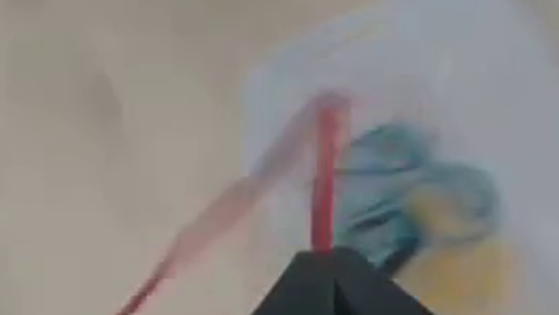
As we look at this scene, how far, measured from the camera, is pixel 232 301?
1.062 ft

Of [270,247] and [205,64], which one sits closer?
[270,247]

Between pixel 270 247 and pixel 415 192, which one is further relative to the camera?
pixel 415 192

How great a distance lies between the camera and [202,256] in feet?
1.078

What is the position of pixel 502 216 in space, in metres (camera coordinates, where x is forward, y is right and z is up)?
(0.370, 0.117, -0.031)

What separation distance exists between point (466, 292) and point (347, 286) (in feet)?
0.891

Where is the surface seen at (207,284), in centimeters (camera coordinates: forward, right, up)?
(32.4, -3.4, -6.0)

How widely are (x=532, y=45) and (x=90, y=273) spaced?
0.286 m

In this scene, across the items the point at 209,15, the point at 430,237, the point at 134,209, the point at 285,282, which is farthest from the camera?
the point at 209,15

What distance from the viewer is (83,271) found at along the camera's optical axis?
0.314 metres

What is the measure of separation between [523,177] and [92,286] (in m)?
0.235

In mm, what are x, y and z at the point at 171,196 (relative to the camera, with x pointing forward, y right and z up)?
(336, -53, -19)

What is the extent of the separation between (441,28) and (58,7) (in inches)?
8.49

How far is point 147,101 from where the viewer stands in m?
0.353

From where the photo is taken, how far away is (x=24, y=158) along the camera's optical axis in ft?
1.074

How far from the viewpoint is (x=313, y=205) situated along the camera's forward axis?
1.150ft

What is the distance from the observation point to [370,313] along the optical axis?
8.4 cm

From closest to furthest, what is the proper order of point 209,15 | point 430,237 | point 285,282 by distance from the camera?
point 285,282, point 430,237, point 209,15

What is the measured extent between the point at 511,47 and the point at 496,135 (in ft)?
0.198

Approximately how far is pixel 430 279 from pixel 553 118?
0.429 feet

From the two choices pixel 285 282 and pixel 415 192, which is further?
pixel 415 192

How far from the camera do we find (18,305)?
301 millimetres

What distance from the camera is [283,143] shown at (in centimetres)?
36.0
